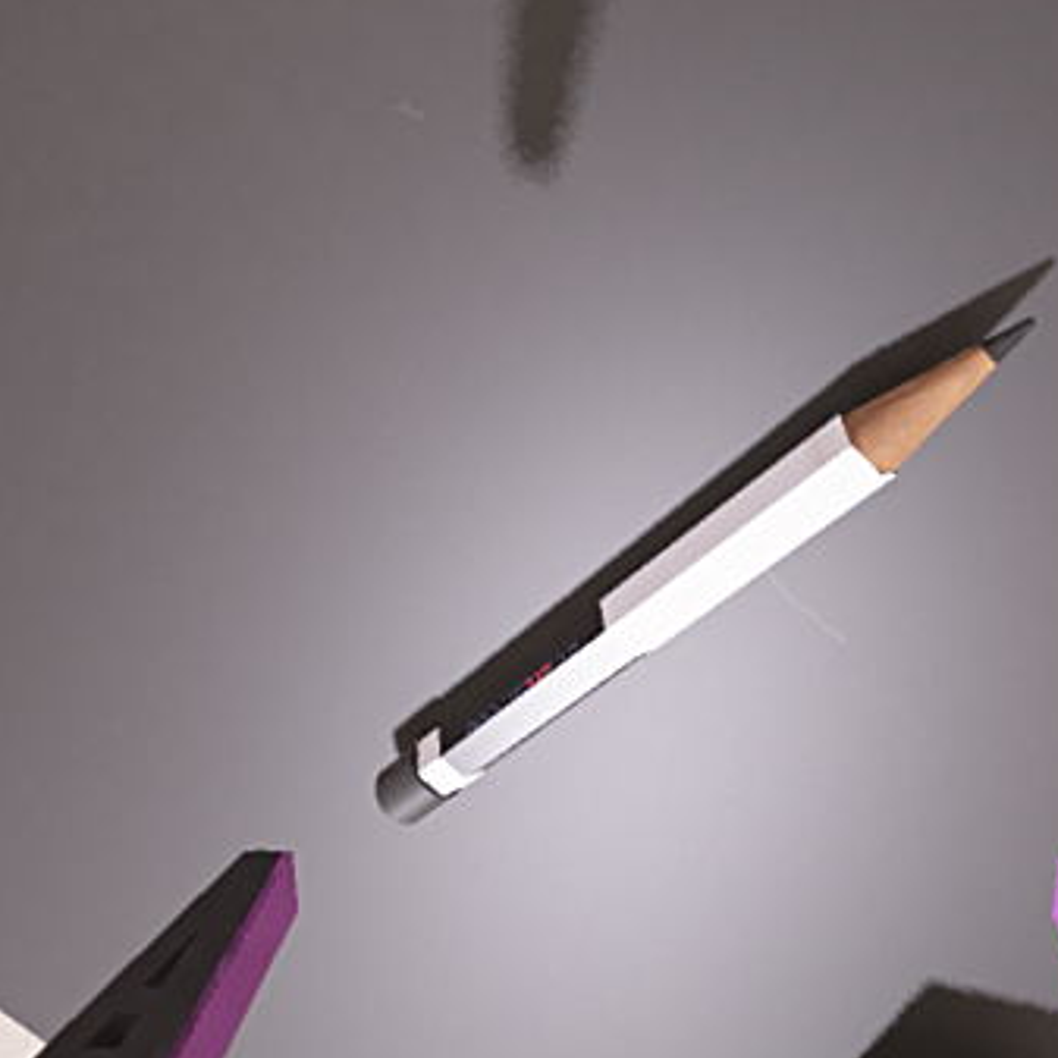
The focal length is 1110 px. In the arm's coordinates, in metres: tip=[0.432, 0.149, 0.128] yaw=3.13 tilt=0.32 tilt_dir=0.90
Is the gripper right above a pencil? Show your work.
Pencil: at (689, 579)
Spot straight below the gripper: (747, 583)
Offset right in the picture ≈ -0.006 m
Offset up in the picture ≈ 0.007 m
Picture right, in the arm's axes = (cos(yaw), sin(yaw)) = (cos(3.13), sin(3.13)) = (-1.000, 0.012)
Picture up, in the arm's axes = (-sin(yaw), cos(yaw)) = (-0.012, -1.000)
Move = offset right * picture right + offset up * picture up = -0.006 * (-1.000, 0.012) + 0.007 * (-0.012, -1.000) = (0.006, -0.007) m
New position = tip + move = (0.432, 0.149) + (0.006, -0.007) = (0.438, 0.142) m
Distance to move = sqrt(0.006^2 + (-0.007)^2) = 0.009 m
Lined up (within 0.02 m)? 0.009 < 0.02, so yes
